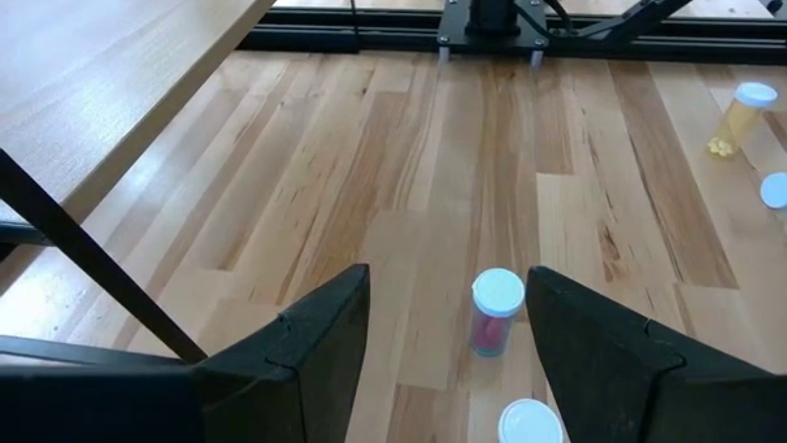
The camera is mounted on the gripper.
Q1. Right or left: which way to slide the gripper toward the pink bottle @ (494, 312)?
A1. Right

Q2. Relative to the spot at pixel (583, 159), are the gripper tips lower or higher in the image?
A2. Lower

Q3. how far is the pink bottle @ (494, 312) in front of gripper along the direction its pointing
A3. 8.8 cm

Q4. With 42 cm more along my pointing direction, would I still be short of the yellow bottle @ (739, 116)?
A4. No

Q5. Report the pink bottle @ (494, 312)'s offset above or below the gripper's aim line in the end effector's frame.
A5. 6.6 cm down

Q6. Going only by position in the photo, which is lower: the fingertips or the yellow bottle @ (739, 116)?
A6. The fingertips

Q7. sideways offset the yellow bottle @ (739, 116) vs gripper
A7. 25.1 cm right

